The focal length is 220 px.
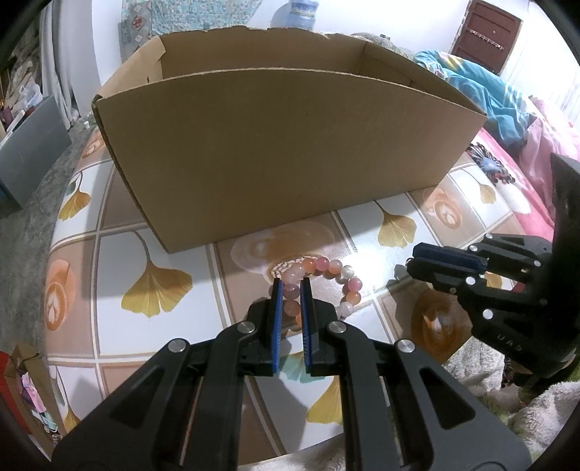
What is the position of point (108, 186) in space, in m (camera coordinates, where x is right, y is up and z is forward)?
(-0.175, 0.043, 0.156)

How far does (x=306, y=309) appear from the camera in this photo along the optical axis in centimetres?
9.2

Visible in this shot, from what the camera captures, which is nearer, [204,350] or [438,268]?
[204,350]

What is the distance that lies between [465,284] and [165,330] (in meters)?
0.186

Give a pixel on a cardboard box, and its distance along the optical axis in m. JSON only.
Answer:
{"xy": [283, 152], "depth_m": 0.102}

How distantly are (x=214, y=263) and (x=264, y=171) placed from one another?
0.072 meters

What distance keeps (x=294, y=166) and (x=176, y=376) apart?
0.107 m

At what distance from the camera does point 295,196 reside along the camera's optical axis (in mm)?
139

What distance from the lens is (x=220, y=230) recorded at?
5.49 inches

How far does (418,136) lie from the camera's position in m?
0.126

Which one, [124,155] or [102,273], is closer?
[124,155]

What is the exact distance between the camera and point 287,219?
0.161 meters

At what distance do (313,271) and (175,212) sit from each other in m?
0.095

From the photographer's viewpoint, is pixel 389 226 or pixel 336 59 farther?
pixel 336 59

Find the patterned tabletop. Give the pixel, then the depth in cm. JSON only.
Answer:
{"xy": [174, 258], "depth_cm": 13.7}

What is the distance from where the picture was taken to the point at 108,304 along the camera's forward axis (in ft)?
0.352

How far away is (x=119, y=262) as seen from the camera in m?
0.125

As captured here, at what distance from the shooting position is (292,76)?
67 millimetres

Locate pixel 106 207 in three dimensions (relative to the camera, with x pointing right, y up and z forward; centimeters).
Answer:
(-16.3, 2.1, 14.5)
